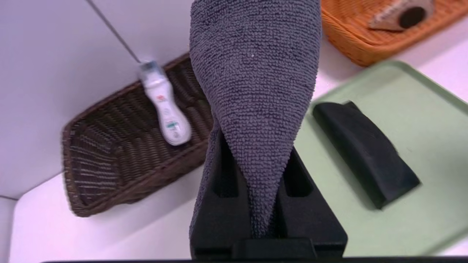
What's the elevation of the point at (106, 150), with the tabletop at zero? 3.4 cm
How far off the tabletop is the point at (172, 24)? 16.8 cm
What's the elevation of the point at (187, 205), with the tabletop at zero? 0.0 cm
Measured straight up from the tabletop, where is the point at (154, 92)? 11.6 cm
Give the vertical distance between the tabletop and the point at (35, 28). 25.4 cm
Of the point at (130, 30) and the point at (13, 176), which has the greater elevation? the point at (130, 30)
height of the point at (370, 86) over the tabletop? 0.0 cm
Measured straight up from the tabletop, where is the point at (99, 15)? 23.0 cm
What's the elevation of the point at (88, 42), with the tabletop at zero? 20.6 cm
